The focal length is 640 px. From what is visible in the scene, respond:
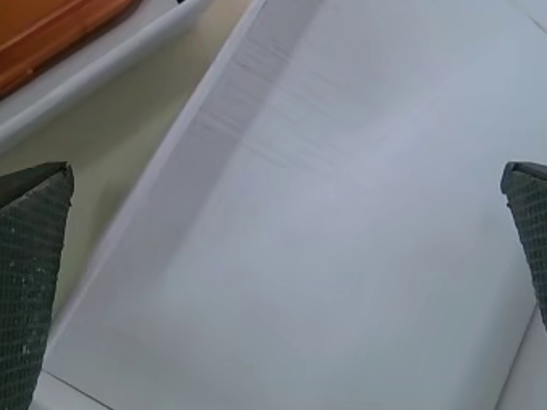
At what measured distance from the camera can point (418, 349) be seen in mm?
145

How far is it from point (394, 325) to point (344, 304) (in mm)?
13

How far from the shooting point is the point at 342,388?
0.451 feet

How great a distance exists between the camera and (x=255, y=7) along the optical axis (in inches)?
4.88

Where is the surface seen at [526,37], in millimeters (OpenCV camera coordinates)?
(66, -44, 167)

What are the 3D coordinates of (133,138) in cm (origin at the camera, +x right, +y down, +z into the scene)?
(-2.7, -1.3, 12.2)

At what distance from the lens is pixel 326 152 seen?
0.142 m

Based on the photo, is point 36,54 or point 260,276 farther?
point 260,276

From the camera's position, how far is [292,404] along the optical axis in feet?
0.436

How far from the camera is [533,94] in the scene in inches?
6.53

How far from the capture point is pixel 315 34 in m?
0.143

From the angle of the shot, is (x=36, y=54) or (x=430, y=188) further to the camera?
(x=430, y=188)

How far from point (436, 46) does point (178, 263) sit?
0.083 metres

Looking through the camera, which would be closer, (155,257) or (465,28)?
(155,257)

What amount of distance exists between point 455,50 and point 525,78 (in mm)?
21

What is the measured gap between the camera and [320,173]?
0.461ft

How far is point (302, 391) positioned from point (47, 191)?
0.069 meters

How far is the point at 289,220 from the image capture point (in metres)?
0.137

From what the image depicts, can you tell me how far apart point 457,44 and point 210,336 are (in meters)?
0.093

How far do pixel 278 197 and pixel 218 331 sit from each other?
0.099ft

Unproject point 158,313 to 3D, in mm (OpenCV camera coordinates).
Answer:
(-22, 21, 123)
